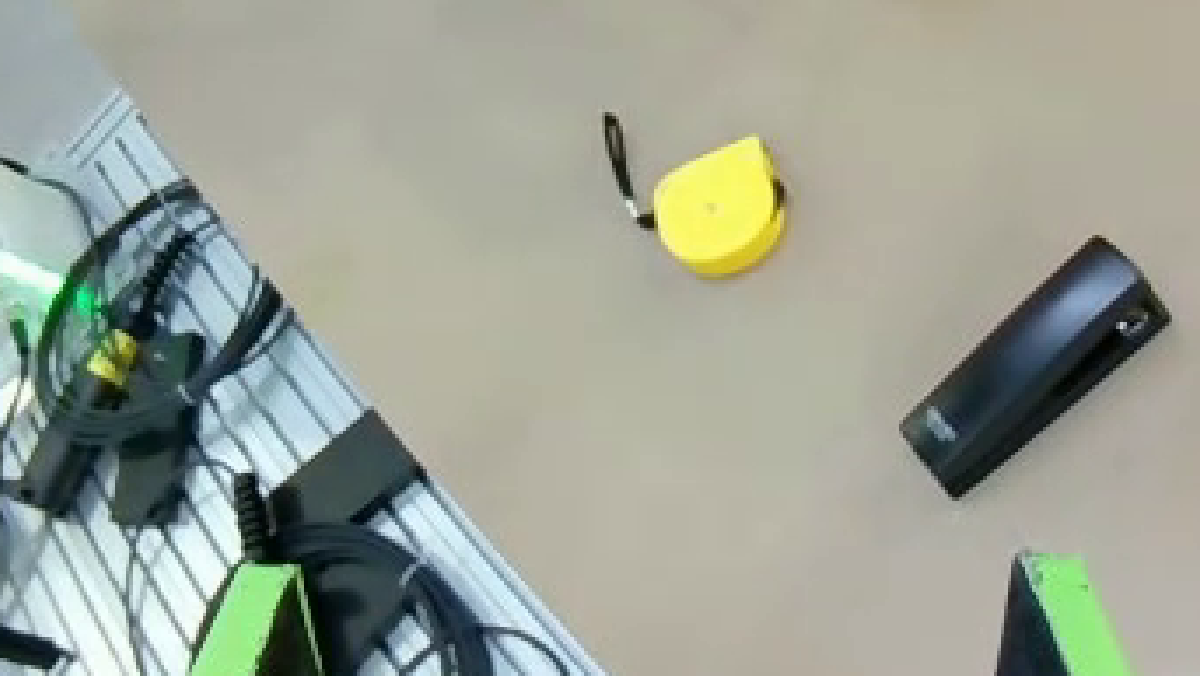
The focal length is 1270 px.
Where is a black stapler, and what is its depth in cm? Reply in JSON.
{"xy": [1096, 309], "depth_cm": 46.5}
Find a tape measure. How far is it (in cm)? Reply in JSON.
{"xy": [715, 211], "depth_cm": 59.2}
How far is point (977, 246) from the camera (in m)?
0.55
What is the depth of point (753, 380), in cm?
57.0
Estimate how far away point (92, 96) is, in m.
2.41
